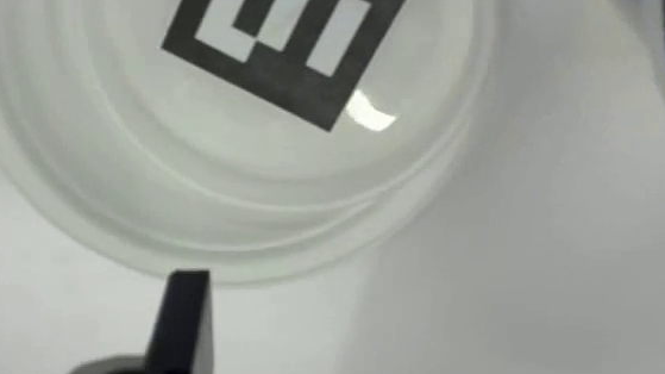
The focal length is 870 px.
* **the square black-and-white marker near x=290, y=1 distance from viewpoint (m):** 0.24
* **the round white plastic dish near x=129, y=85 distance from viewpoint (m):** 0.25
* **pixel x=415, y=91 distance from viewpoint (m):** 0.25
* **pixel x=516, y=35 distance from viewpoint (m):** 0.26
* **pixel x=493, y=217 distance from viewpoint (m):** 0.29
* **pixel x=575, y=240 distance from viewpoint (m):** 0.29
